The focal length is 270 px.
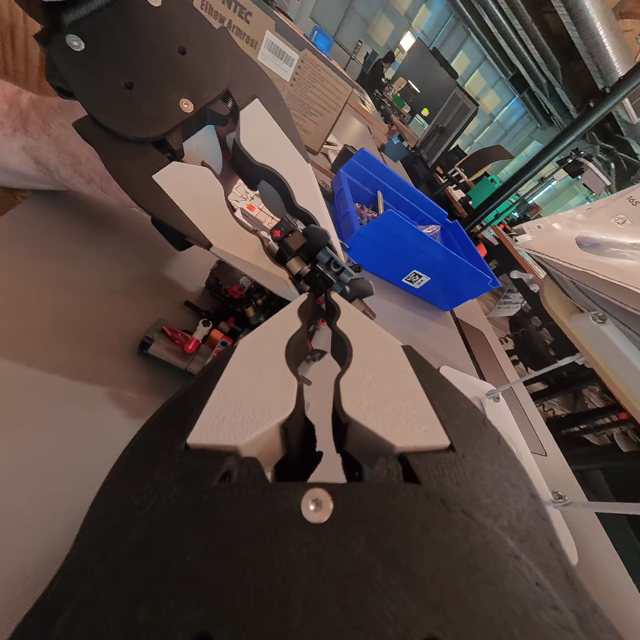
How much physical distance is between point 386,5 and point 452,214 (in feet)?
17.430

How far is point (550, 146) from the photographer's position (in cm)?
80.2

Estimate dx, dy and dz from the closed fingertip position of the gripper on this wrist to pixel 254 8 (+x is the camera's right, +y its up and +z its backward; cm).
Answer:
(-9.9, 45.6, -25.4)

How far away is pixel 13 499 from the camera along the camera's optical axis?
120 millimetres

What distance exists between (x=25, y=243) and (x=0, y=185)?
5.4 cm

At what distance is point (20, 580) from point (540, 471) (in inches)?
21.28

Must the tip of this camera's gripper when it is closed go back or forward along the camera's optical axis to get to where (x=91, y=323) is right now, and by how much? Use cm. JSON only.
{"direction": "forward", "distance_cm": 2.3}

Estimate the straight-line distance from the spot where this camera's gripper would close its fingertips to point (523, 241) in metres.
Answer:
0.298

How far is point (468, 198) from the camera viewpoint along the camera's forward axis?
2.487 metres

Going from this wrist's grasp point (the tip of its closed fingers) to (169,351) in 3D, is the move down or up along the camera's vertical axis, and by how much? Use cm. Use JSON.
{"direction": "down", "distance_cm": 3.4}

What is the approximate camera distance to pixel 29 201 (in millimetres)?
198

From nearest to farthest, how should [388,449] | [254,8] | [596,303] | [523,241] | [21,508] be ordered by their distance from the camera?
[388,449], [21,508], [596,303], [523,241], [254,8]

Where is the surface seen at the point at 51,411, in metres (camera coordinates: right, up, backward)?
(-0.142, -0.049, -0.142)

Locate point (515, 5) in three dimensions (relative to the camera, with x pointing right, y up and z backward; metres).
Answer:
(3.246, 5.237, -4.466)

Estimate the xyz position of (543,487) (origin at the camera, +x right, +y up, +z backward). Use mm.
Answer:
(299, -224, -359)

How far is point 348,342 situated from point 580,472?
4.376 ft

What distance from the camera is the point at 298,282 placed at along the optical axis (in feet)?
0.541

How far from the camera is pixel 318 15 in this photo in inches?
194.65

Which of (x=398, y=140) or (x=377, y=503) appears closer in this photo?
(x=377, y=503)

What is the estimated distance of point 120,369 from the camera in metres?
0.171

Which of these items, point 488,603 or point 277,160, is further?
point 277,160

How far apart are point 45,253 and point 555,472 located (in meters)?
0.661

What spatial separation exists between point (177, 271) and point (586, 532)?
606mm

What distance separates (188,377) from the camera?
7.52 inches

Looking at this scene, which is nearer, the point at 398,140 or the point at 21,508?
the point at 21,508

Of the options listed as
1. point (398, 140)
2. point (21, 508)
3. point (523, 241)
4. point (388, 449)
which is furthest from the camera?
point (398, 140)

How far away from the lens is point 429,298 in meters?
0.505
